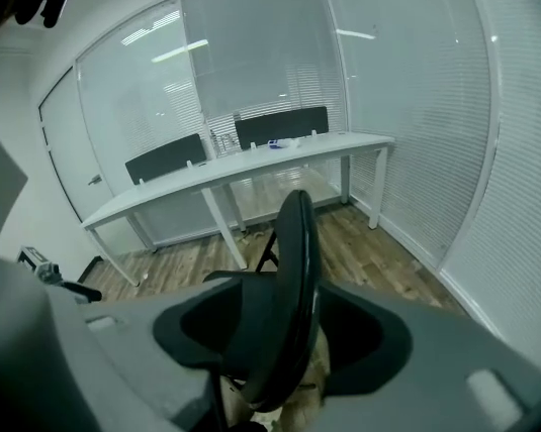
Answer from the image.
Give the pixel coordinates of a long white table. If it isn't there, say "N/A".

(258, 172)

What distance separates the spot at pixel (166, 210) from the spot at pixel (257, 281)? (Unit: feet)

4.4 ft

